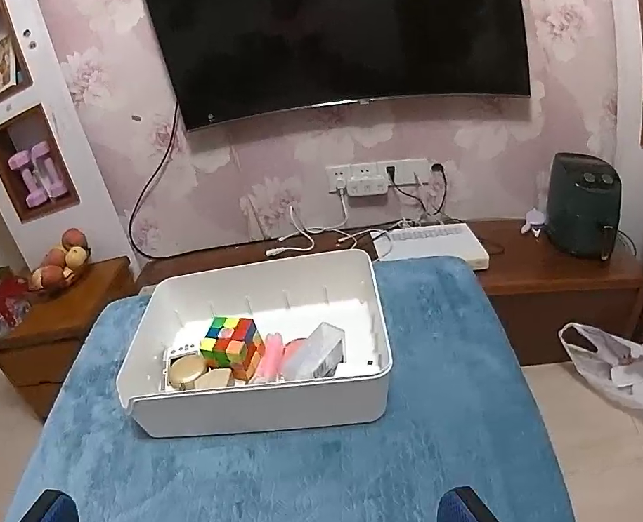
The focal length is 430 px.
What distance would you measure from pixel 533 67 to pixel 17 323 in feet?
6.05

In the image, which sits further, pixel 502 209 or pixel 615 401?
pixel 502 209

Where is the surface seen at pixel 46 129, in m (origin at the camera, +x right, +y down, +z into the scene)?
(-0.865, -0.494, 1.188)

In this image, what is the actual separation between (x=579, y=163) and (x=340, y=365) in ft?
3.72

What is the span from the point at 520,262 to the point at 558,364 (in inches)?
15.86

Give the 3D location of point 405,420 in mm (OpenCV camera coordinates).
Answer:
(96, 172, 451)

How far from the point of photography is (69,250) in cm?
126.8

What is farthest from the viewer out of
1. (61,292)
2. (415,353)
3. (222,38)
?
(61,292)

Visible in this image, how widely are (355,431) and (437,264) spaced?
1.155 ft

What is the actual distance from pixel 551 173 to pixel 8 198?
1838 millimetres

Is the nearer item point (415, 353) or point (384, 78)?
point (415, 353)

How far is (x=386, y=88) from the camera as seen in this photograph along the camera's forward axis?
121.5 cm

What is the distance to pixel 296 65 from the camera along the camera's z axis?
3.880 feet

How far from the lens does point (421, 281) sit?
0.67 metres

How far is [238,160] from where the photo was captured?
4.549 ft

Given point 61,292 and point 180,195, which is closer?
point 61,292

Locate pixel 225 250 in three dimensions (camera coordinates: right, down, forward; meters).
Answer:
(-0.335, -0.041, 1.518)

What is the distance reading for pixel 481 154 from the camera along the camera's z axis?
4.489ft

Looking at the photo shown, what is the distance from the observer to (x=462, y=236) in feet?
4.29

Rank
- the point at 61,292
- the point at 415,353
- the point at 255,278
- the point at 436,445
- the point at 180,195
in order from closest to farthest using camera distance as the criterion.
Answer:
the point at 436,445 < the point at 415,353 < the point at 255,278 < the point at 61,292 < the point at 180,195

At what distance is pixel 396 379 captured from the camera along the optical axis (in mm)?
505

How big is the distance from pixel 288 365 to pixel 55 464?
13.43 inches

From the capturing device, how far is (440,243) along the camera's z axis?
4.210 ft
